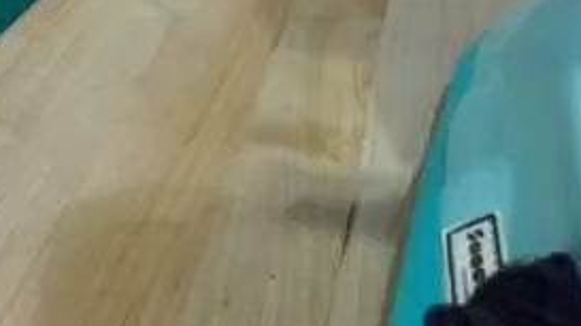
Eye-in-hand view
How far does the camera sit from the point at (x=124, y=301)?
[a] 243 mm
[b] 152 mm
a
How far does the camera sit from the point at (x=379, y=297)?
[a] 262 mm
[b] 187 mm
a
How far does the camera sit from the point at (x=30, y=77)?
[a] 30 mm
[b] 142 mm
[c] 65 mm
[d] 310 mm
d
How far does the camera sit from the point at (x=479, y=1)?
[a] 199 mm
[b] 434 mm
b
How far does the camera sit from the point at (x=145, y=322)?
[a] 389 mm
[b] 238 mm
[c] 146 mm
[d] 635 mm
b
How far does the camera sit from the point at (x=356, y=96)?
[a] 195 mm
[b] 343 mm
b
